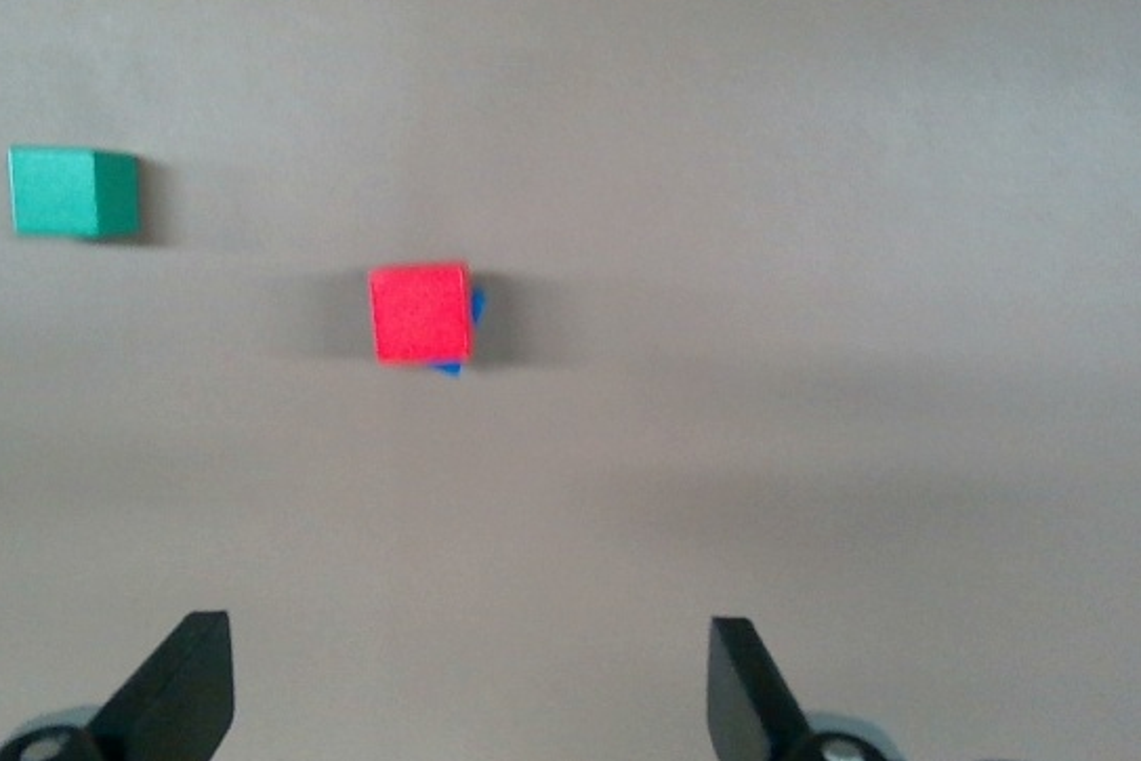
gripper aperture needed for the red block at (423, 301)? Answer: The true width of the red block at (423, 301) is 2.1in.
What's the distance to the green cube at (72, 192) from the camera position? Answer: Along the camera's viewing axis, the green cube at (72, 192) is 18.2in out.
depth from camera for the red block at (423, 301) Answer: The range from the camera to the red block at (423, 301) is 17.4in.
